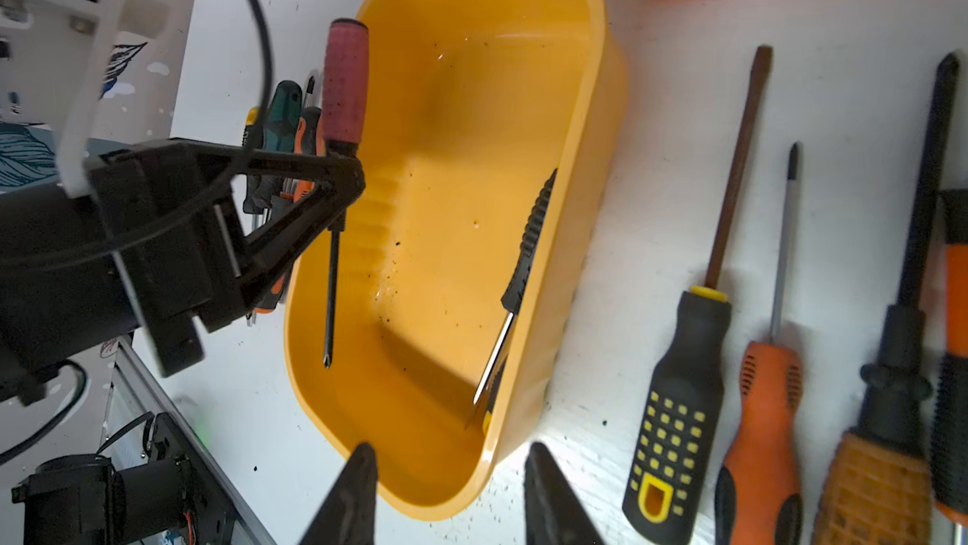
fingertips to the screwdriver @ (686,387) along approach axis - 6 cm
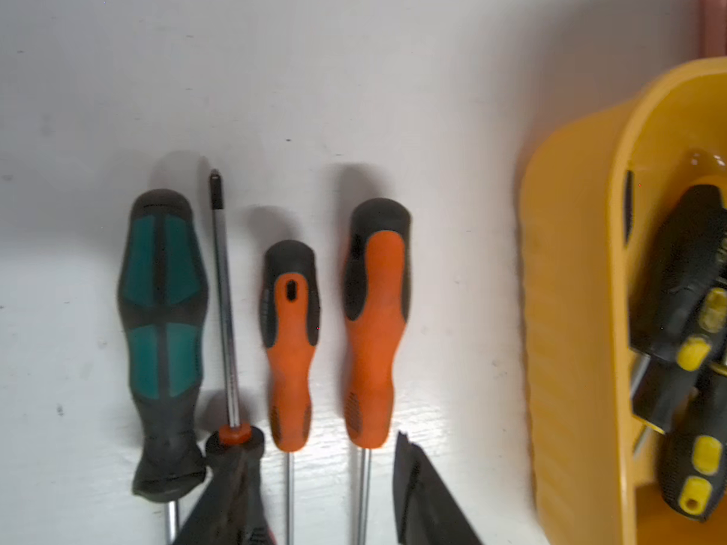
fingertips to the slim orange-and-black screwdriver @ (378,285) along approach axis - 7 cm
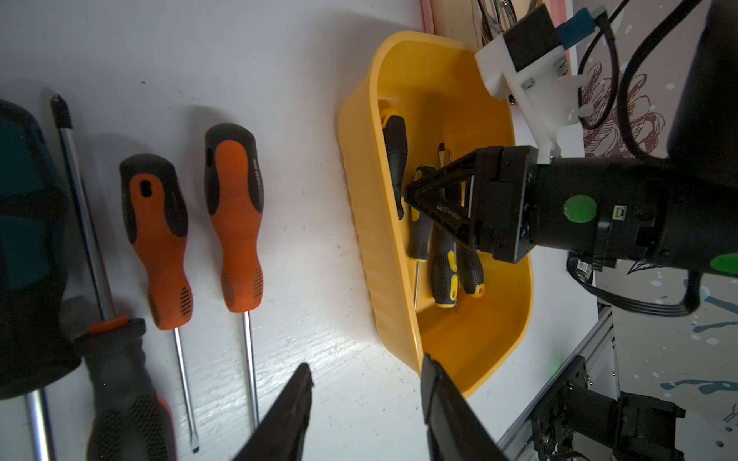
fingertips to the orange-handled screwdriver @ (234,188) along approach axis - 7 cm
